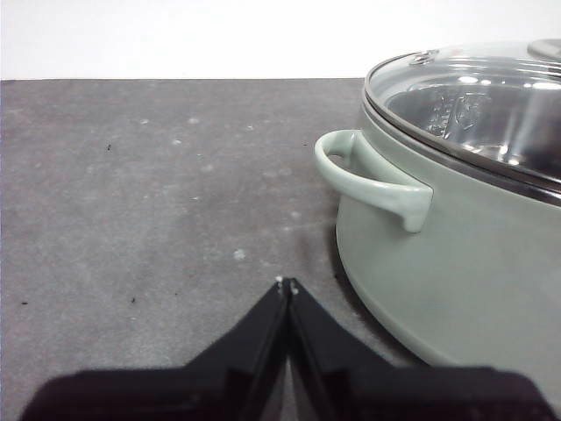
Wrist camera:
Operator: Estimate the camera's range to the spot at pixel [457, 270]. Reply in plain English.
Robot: The spot at pixel [457, 270] lies at roughly 18.6 centimeters from the camera.
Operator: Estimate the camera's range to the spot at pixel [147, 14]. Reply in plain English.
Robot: The spot at pixel [147, 14] lies at roughly 66.8 centimeters from the camera.
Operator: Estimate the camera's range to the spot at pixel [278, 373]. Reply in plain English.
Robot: The spot at pixel [278, 373] lies at roughly 10.8 centimeters from the camera.
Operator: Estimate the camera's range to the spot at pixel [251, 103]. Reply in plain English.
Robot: The spot at pixel [251, 103] lies at roughly 62.6 centimeters from the camera.
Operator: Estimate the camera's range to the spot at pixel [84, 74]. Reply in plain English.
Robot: The spot at pixel [84, 74] lies at roughly 70.8 centimeters from the camera.
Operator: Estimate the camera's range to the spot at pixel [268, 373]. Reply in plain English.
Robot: The spot at pixel [268, 373] lies at roughly 9.2 centimeters from the camera.
